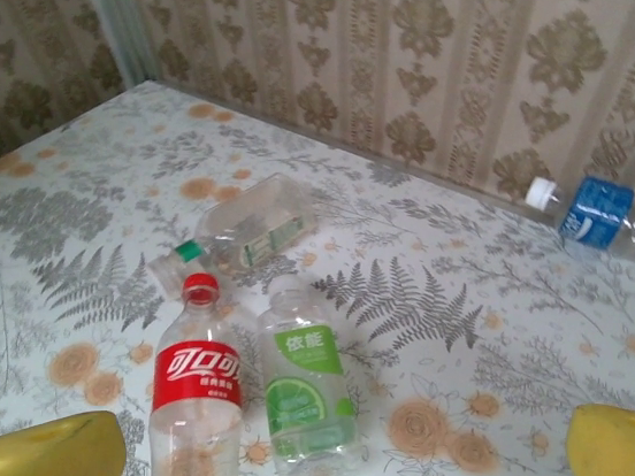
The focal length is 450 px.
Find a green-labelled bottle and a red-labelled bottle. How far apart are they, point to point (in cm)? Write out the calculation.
Green-labelled bottle: pixel (308, 391), depth: about 29.8 cm
Red-labelled bottle: pixel (200, 408), depth: about 29.4 cm
Gap across the image: about 7.2 cm
Depth gap = 29.8 - 29.4 = 0.4 cm
Distance = sqrt(gap across the image^2 + depth gap^2) = sqrt(7.2^2 + 0.4^2) = 7.2 cm
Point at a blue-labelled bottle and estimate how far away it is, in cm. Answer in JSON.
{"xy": [607, 216], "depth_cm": 41.0}
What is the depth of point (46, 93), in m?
0.664
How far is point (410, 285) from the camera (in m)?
0.428
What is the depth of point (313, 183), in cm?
53.4
